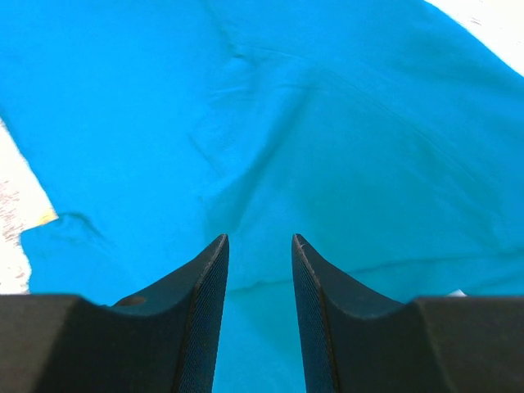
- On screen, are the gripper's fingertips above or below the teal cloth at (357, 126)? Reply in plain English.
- In the photo, the gripper's fingertips are below the teal cloth at (357, 126).
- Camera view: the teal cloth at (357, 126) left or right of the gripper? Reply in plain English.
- The teal cloth at (357, 126) lies to the gripper's right.
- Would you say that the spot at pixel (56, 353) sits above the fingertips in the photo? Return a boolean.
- False.
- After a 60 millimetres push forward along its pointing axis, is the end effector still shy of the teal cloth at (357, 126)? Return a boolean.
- True
